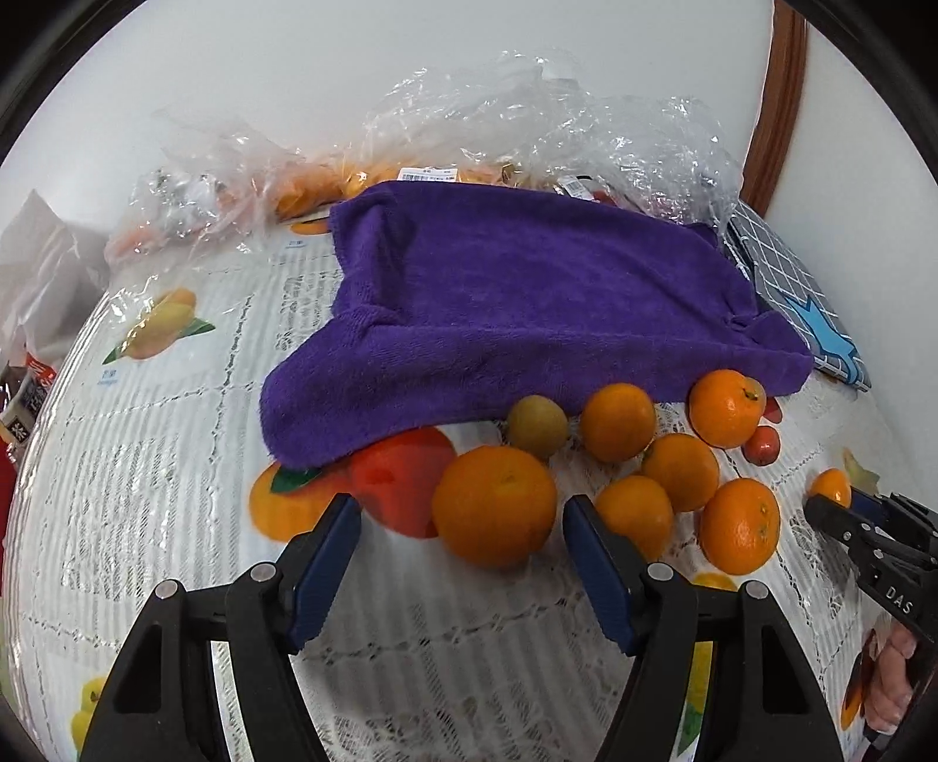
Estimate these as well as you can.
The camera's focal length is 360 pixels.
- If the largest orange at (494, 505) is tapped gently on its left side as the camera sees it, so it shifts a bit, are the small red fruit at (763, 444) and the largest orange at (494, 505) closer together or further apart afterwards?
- Closer together
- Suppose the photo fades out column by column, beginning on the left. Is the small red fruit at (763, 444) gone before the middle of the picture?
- No
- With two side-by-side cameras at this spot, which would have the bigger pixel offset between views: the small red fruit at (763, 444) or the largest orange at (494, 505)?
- The largest orange
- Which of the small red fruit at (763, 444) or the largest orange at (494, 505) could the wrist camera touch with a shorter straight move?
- The largest orange
